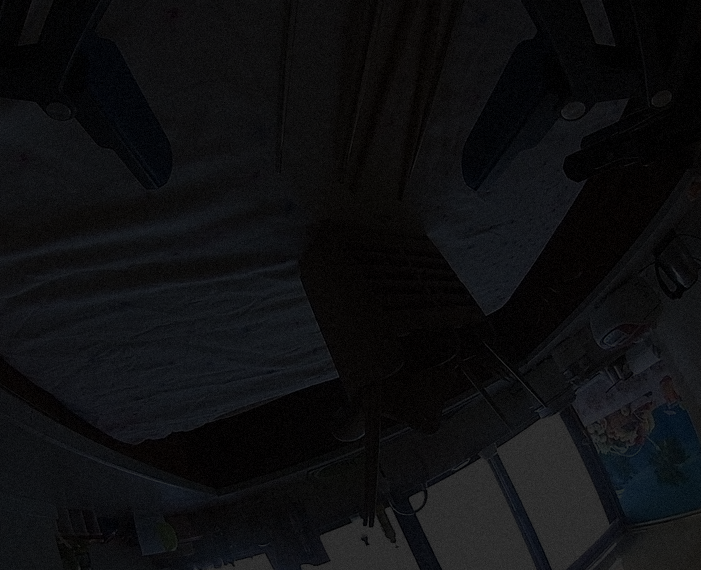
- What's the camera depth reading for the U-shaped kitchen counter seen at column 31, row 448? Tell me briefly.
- About 28.5 centimetres from the camera.
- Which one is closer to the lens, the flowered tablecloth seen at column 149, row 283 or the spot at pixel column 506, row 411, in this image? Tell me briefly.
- Closer: the flowered tablecloth seen at column 149, row 283
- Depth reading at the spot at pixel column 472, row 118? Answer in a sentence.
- It's 27.7 centimetres away.
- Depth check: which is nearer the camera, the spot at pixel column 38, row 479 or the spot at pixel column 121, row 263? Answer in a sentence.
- The spot at pixel column 121, row 263 is nearer.
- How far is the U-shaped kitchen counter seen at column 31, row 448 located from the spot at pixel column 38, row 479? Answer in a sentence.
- They're about 19.1 centimetres apart.
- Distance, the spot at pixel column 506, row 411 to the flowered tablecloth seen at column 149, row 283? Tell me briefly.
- Around 216.7 centimetres, point to point.
